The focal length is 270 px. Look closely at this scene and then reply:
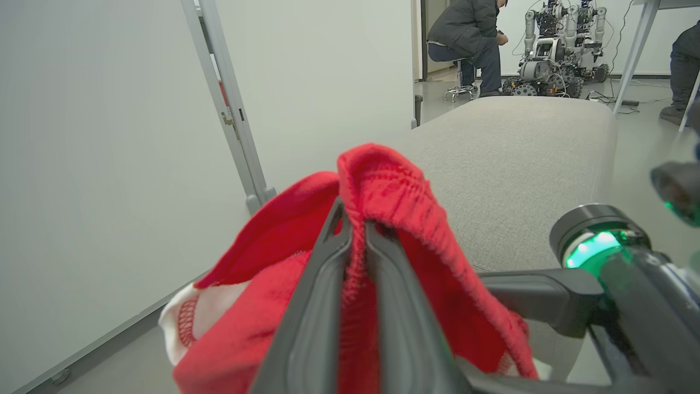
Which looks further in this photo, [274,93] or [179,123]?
[274,93]

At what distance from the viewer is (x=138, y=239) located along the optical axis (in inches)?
25.41

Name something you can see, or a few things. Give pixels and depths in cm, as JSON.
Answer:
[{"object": "seat", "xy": [519, 142], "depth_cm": 62.3}, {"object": "red shorts", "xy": [383, 181], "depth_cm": 8.2}]

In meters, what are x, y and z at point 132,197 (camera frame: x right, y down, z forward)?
(-0.518, 0.025, 0.619)

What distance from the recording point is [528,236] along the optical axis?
0.367 metres

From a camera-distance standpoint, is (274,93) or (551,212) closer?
(551,212)

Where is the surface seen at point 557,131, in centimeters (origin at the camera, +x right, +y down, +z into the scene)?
(53.0, -14.5, 67.7)

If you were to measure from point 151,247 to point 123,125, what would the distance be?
1.002ft

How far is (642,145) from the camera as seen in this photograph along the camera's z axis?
1502 millimetres

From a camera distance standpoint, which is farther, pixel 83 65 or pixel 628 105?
pixel 628 105

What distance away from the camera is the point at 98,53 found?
52.0 cm

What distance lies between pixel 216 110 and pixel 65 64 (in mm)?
305

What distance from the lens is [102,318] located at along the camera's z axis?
615 millimetres

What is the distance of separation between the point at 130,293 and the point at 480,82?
3.149 metres

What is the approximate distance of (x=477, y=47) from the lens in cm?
231.6

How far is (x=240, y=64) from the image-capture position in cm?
74.3

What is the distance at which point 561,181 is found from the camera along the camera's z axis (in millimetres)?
474

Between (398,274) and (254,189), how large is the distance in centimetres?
85.8
